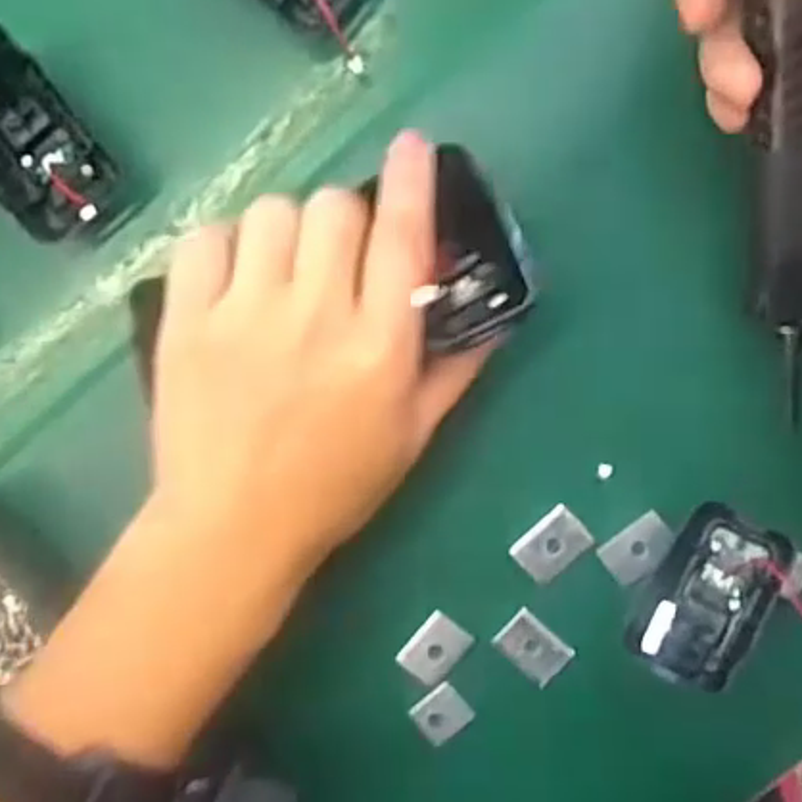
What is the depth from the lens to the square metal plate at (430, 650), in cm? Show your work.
Edge pixels: (456, 622), (411, 677)
True size parallel to the image plane ≈ 2.8 cm
Size in the image = √((456 − 411)² + (677 − 622)²) = 71 px
Focal length ≈ 1080 px
Depth = focal length × true size / size in the image = 1080 × 2.8 / 71 = 42.6 cm
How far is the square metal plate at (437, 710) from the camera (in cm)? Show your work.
Edge pixels: (419, 733), (462, 696)
True size parallel to the image plane ≈ 2.3 cm
Size in the image = √((462 − 419)² + (733 − 696)²) = 57 px
Depth = focal length × true size / size in the image = 1080 × 2.3 / 57 = 43.6 cm
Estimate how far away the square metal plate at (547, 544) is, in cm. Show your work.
Edge pixels: (523, 571), (580, 520)
True size parallel to the image plane ≈ 3.0 cm
Size in the image = √((580 − 523)² + (571 − 520)²) = 76 px
Depth = focal length × true size / size in the image = 1080 × 3.0 / 76 = 42.6 cm
